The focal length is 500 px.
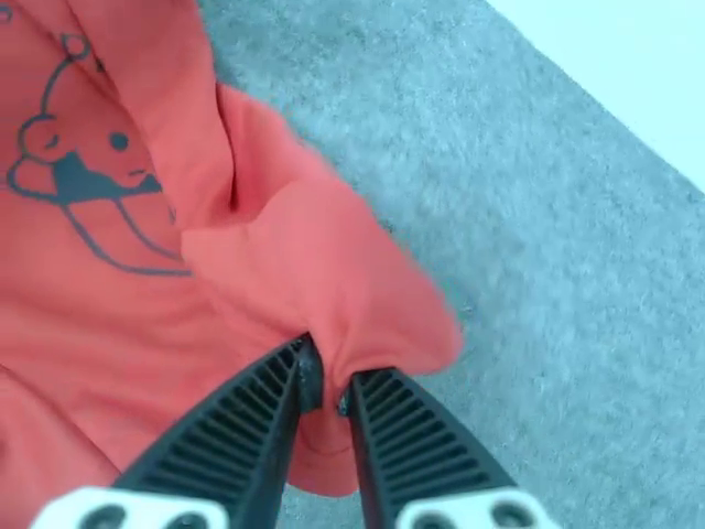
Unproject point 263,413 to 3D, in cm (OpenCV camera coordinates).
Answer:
(-2.1, 3.1, 10.3)

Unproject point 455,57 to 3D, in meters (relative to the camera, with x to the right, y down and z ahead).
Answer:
(0.061, -0.139, 0.334)

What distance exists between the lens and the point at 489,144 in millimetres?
332

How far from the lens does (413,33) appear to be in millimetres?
324

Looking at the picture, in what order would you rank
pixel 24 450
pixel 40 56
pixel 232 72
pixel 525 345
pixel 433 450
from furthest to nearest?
pixel 525 345 → pixel 232 72 → pixel 40 56 → pixel 24 450 → pixel 433 450

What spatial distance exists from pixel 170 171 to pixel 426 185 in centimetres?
15.6

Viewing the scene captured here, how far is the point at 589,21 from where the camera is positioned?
34.1 cm

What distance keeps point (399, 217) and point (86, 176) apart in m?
0.162

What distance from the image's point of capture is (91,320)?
0.653 feet

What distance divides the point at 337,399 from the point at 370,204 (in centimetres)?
17.6

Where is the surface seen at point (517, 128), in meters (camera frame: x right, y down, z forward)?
(0.106, -0.094, 0.344)

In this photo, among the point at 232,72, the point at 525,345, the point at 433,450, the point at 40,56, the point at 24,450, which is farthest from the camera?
the point at 525,345

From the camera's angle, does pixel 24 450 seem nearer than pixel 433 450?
No

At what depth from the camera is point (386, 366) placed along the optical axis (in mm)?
126

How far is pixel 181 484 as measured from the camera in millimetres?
80

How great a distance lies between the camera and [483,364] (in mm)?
299

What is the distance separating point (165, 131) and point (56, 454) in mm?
131

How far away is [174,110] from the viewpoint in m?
0.208

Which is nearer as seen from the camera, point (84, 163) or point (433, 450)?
point (433, 450)

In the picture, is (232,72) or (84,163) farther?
(232,72)

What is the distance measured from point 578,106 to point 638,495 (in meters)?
0.273

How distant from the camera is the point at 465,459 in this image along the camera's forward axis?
0.286ft

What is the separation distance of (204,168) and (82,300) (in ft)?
0.235
